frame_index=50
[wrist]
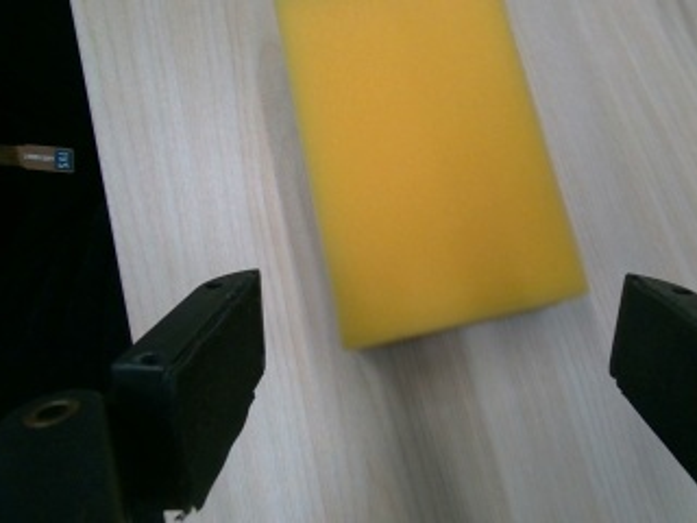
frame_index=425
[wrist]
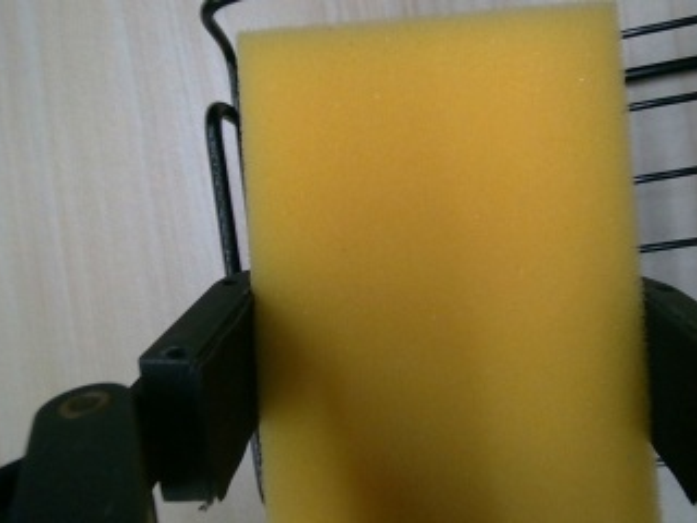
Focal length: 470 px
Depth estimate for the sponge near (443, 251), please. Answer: The depth of the sponge near (443, 251) is 6.8 centimeters.
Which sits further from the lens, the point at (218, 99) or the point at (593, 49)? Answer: As for the point at (593, 49) and the point at (218, 99), the farther away is the point at (218, 99).
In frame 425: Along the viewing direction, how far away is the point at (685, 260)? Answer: The distance from the camera to the point at (685, 260) comes out to 13.6 centimeters.
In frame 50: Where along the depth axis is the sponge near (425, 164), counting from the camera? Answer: Looking through the camera, the sponge near (425, 164) is about 13.1 centimeters away.
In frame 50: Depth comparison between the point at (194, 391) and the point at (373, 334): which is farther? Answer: In terms of distance to the camera, between the point at (194, 391) and the point at (373, 334) the larger belongs to the point at (373, 334).
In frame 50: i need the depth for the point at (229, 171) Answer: The point at (229, 171) has a depth from the camera of 17.2 centimeters.
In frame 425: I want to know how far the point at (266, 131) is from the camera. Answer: In camera coordinates, the point at (266, 131) has a depth of 7.5 centimeters.
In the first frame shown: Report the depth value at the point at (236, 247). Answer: The distance from the camera to the point at (236, 247) comes out to 16.7 centimeters.
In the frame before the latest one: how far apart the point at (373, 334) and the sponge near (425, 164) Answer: Between the point at (373, 334) and the sponge near (425, 164), the distance is 4.9 centimeters.
